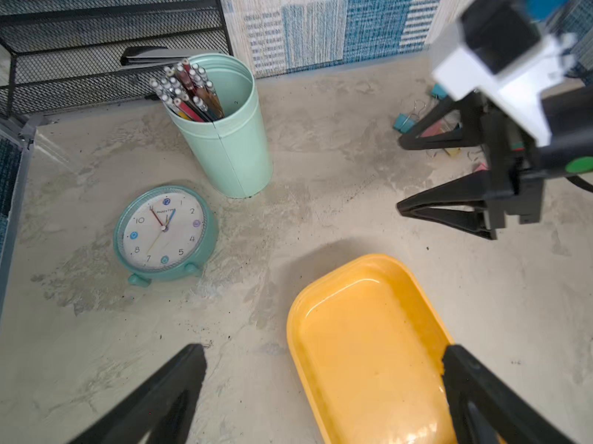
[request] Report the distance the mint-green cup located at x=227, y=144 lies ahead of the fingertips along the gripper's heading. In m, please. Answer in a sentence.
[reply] The mint-green cup located at x=227, y=144 lies ahead of the gripper tips, along the gripper axis, by 0.237 metres.
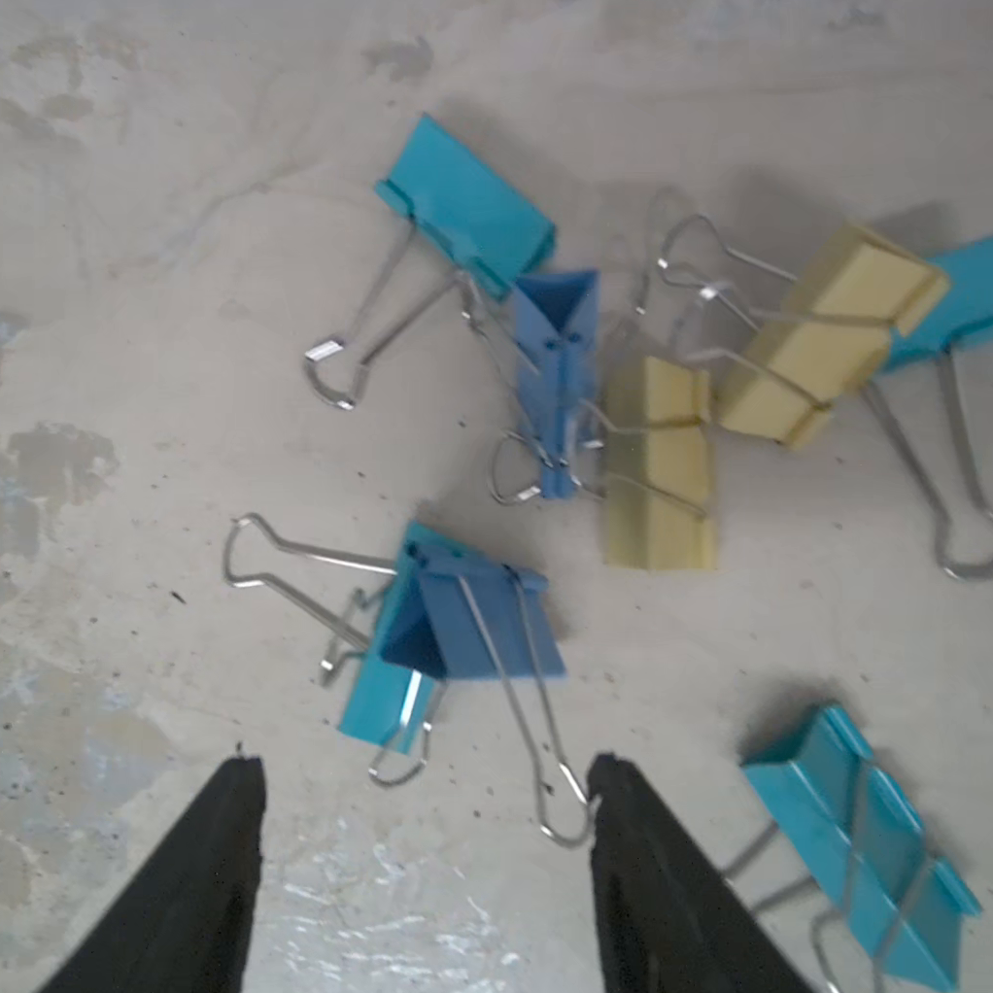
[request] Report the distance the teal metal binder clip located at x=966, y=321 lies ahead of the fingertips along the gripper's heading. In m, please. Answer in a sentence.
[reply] The teal metal binder clip located at x=966, y=321 lies ahead of the gripper tips, along the gripper axis, by 0.105 metres.
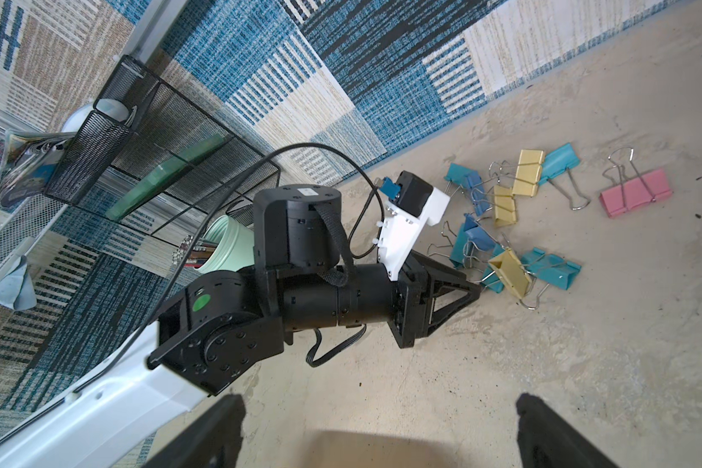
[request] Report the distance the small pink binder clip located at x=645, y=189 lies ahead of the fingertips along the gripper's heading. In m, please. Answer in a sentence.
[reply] The small pink binder clip located at x=645, y=189 lies ahead of the gripper tips, along the gripper axis, by 0.217 metres.
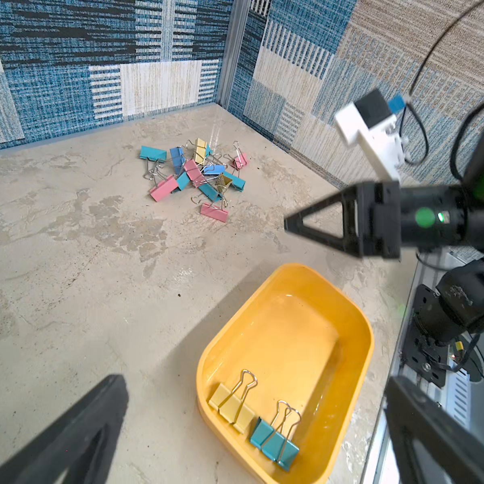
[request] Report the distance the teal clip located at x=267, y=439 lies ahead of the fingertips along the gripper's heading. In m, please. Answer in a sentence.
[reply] The teal clip located at x=267, y=439 lies ahead of the gripper tips, along the gripper axis, by 0.109 metres.
